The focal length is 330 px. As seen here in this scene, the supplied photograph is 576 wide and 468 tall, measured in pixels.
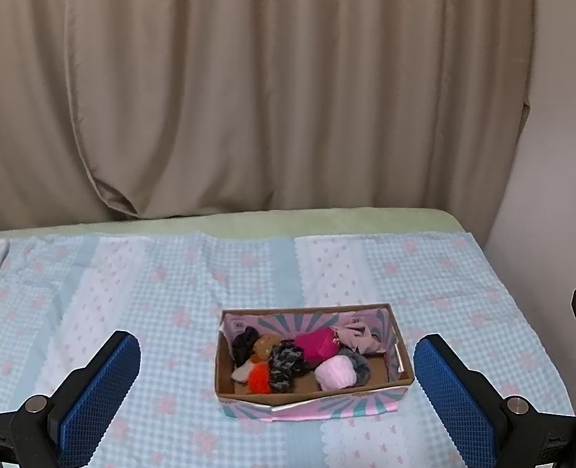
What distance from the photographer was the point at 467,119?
2.728ft

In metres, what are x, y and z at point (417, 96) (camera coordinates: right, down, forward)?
(0.373, -0.398, 0.841)

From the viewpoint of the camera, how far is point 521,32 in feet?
2.151

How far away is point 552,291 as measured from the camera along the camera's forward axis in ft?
2.177

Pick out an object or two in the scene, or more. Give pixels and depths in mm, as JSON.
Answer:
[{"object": "bed", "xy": [119, 289], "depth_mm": 673}, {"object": "box", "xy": [316, 404], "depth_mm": 427}]

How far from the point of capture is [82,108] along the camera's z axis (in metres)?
0.684

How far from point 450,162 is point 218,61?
749 millimetres

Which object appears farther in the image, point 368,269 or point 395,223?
point 395,223

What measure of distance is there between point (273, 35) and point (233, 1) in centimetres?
14.4

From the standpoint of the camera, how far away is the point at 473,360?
0.531 m

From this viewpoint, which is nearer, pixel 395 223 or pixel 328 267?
pixel 328 267

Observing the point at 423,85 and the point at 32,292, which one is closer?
the point at 32,292

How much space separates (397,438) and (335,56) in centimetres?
88.5

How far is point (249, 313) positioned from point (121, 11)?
30.15 inches

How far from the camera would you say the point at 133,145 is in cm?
76.9

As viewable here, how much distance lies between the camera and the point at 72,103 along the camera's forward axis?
66.4 centimetres

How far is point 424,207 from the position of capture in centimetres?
103.8

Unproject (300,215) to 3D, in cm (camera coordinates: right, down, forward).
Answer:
(3.5, -5.1, 91.1)
